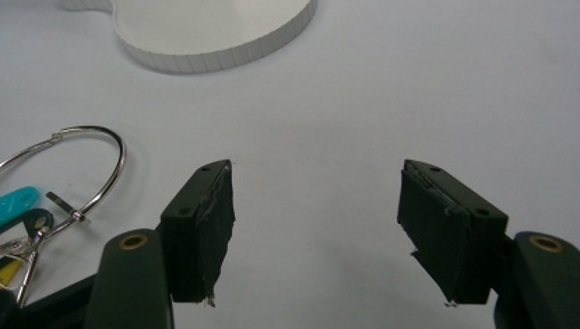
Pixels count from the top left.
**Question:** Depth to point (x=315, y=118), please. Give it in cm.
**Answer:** About 18.2 centimetres

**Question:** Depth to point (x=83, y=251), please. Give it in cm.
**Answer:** About 15.0 centimetres

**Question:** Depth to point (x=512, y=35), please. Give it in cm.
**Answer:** About 20.4 centimetres

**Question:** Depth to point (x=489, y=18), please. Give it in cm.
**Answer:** About 21.5 centimetres

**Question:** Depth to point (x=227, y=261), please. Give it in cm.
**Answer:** About 14.1 centimetres

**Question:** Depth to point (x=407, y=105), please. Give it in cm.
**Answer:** About 18.0 centimetres

